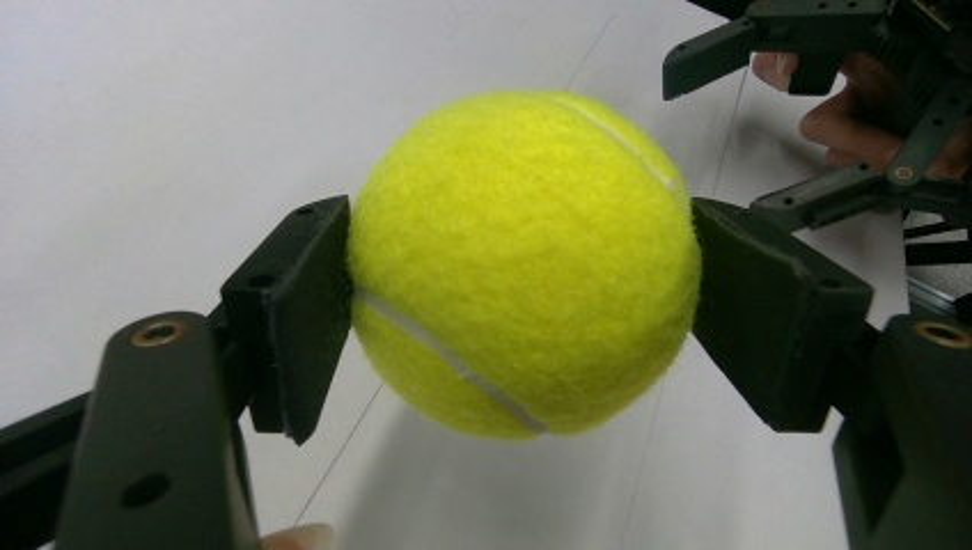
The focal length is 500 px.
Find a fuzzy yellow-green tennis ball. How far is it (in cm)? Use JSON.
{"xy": [523, 248], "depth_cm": 7.7}
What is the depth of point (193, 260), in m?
0.17
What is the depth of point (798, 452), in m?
0.19
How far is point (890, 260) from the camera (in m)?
0.26
